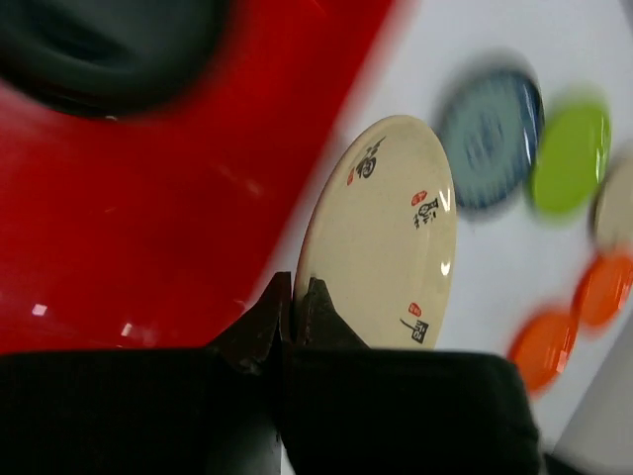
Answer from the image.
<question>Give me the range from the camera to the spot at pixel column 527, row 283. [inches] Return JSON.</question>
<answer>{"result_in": 20.1}</answer>
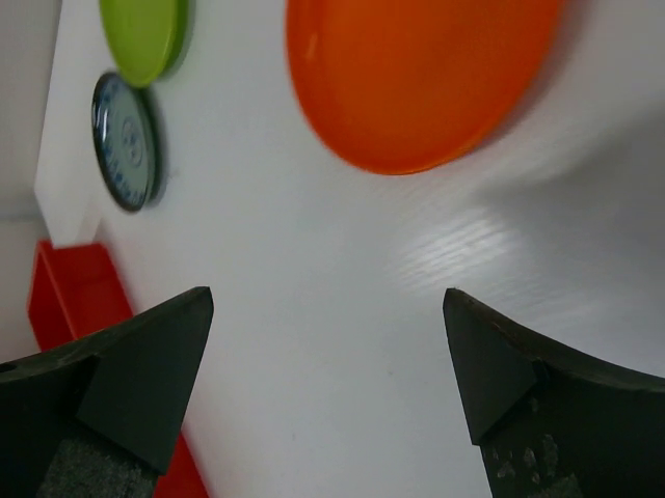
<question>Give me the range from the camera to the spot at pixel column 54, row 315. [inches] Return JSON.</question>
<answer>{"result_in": 28.3}</answer>
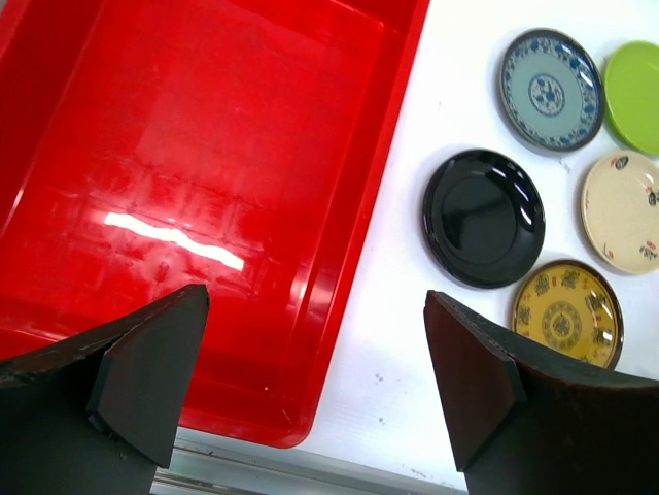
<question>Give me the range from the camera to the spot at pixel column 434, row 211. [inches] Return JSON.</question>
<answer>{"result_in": 16.2}</answer>
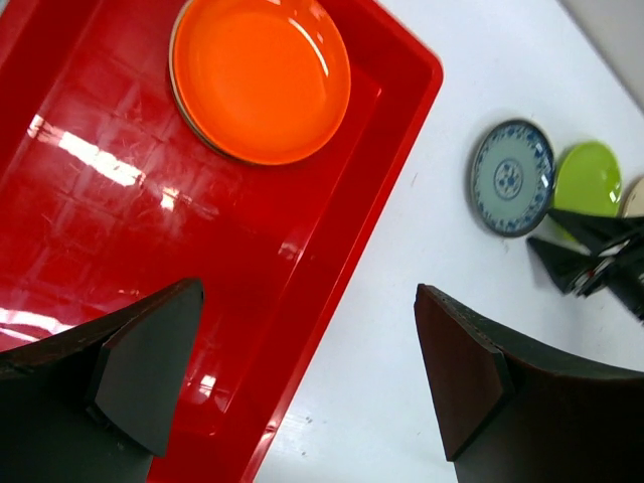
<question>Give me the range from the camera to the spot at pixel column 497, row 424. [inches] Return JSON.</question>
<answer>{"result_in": 3.1}</answer>
